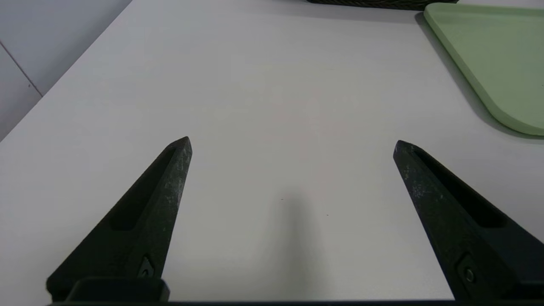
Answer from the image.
(1) What's the distance to pixel (133, 106) from the camera position?
Solution: 0.251 m
(2) From where this photo was taken, how far away is pixel (52, 205)?
Solution: 0.184 m
(3) hey which is further back, pixel (292, 179) or pixel (324, 34)
Solution: pixel (324, 34)
(4) I'd like the distance from the camera to pixel (247, 190).
Solution: 0.198 m
(5) Depth of pixel (111, 46) from the viewer?
Solution: 0.316 m
(6) What depth does the camera see pixel (312, 39) at?
Solution: 0.344 m
